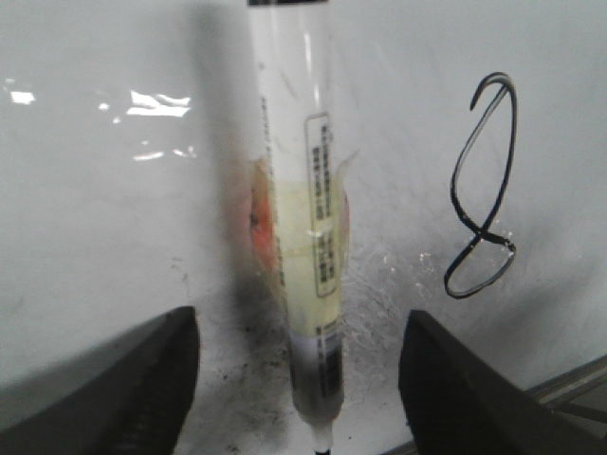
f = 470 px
1. Teleop question: on the wrist feed, do I drive up or down to aim at the marker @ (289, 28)?
Judging by the wrist camera, the tool tip reaches alignment with the marker by moving up.
2. distance camera the marker
Report lengths in cm.
By my estimate, the marker is 9.0 cm from the camera.
